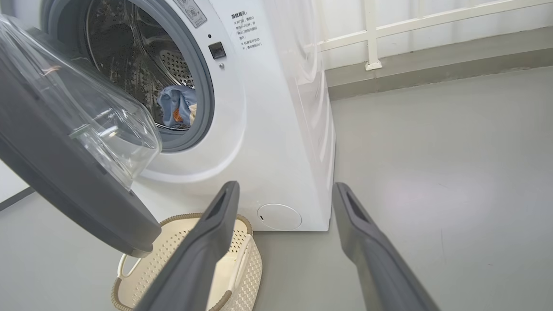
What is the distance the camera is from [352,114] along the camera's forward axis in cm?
91.9

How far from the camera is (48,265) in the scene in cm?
76.5

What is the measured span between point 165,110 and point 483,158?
0.777 metres

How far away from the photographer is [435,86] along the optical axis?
90.8 cm

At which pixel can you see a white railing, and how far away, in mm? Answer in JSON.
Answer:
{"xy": [369, 36], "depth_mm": 937}

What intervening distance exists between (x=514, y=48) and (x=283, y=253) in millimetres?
1134

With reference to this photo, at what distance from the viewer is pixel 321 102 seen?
0.573m

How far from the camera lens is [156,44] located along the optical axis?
0.635 metres

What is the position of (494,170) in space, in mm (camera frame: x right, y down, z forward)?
(515, 37, 530)

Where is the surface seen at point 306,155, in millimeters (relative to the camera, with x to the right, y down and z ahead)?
(53, -1, 400)

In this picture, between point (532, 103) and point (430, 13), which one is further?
point (430, 13)

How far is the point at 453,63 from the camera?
87.3 cm

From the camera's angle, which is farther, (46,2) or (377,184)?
(377,184)

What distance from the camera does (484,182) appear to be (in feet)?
1.690

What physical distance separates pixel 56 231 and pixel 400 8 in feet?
5.451

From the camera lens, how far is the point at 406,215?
515 millimetres

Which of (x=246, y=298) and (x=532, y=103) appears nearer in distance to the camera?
(x=246, y=298)

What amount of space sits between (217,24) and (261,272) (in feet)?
1.536
